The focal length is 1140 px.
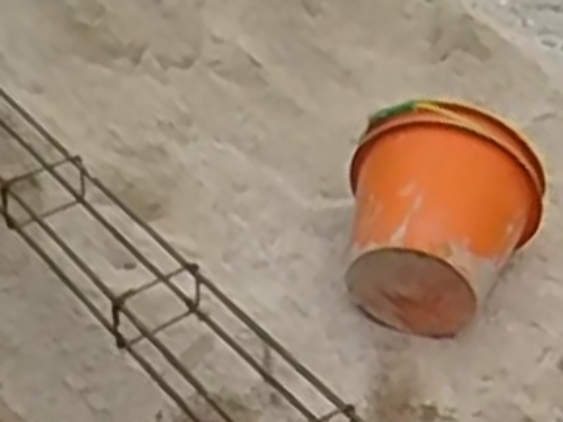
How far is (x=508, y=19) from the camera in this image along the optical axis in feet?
7.84

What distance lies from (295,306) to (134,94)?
0.45 meters

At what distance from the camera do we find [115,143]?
1.71 meters

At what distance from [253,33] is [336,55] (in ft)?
0.57

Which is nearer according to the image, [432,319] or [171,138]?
[432,319]

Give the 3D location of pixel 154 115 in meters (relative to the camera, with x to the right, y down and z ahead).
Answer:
(-0.201, -0.151, 1.793)

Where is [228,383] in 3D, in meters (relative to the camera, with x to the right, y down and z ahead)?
(-0.071, 0.228, 1.496)

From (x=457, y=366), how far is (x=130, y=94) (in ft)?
2.15

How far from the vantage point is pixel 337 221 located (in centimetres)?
182.5

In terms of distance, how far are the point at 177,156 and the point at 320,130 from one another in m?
0.29

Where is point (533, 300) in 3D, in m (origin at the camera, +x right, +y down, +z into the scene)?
(0.361, 0.128, 1.645)

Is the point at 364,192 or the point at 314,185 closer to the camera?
the point at 364,192

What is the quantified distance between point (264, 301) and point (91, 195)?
0.987ft

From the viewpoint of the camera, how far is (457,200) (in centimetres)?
162.5

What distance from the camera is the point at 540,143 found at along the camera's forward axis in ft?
6.04

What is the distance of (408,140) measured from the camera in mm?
1601

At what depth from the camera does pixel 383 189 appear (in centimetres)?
157.7

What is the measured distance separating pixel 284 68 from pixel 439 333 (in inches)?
25.07

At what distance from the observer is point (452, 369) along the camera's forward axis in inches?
60.93

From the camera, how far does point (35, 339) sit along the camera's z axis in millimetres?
1504

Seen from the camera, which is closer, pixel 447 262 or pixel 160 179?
pixel 447 262
